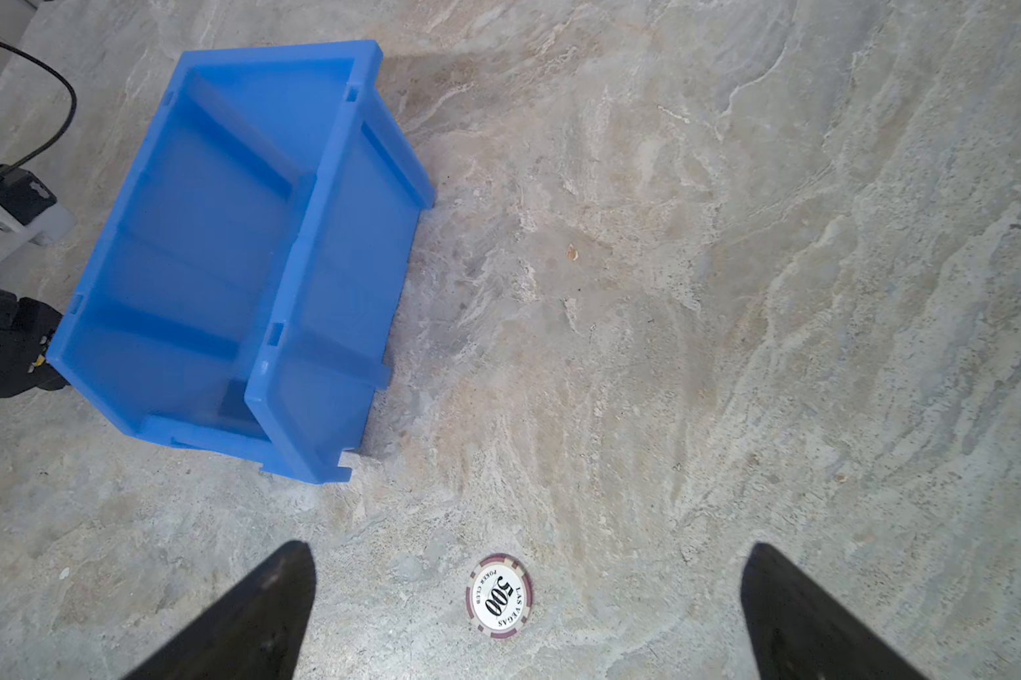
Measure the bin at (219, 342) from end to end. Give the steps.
Physical span ≈ 25.7 cm
Edges: (185, 447), (348, 42)
Apparent span = √((348 - 185)² + (447 - 42)²) = 437 px
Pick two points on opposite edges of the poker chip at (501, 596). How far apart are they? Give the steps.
Physical span ≈ 4.0 cm
Edges: (466, 596), (532, 596)
Apparent span = 532 - 466 = 66 px
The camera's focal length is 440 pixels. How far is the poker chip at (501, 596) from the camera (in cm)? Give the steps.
Depth = focal length · physical span / apparent span = 440 · 4.0 / 66 = 26.7 cm
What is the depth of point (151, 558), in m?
0.318
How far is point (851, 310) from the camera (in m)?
0.266
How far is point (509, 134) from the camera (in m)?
0.366
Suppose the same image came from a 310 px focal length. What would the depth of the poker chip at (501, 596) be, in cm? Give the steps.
Depth = focal length · physical span / apparent span = 310 · 4.0 / 66 = 18.8 cm
